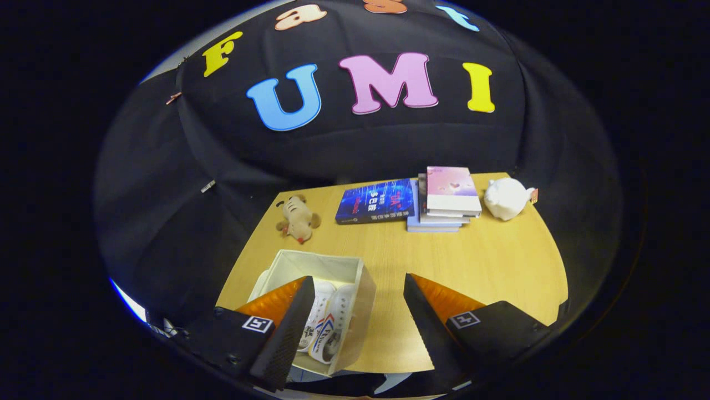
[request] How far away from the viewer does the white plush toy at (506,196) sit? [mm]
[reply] about 422 millimetres
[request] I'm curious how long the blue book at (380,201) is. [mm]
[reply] about 260 millimetres
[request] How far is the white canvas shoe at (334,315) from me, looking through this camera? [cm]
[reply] about 36.2 centimetres
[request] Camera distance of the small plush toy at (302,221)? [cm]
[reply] about 61.9 centimetres
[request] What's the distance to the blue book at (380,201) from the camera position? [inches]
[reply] about 23.4 inches
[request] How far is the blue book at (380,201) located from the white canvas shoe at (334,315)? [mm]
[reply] about 416 millimetres
